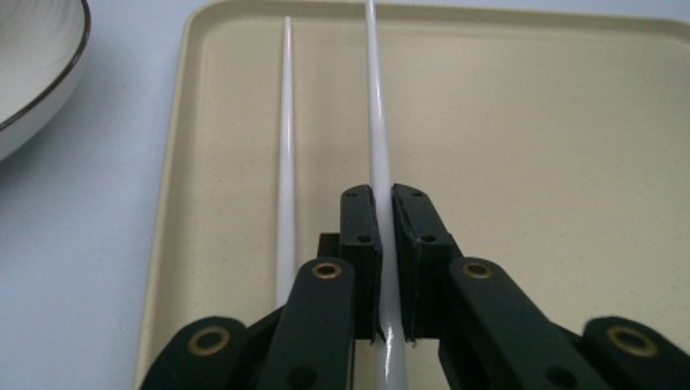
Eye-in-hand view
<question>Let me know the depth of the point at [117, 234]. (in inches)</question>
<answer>Around 4.7 in.</answer>
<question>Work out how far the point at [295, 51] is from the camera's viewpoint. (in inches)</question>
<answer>Around 7.7 in.</answer>
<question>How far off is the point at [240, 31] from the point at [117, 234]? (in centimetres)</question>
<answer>Around 13.3 cm.</answer>
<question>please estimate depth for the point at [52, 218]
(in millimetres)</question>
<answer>Around 121 mm.</answer>
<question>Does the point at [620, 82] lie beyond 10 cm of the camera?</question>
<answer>Yes.</answer>
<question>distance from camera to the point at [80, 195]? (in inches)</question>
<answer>Around 5.0 in.</answer>
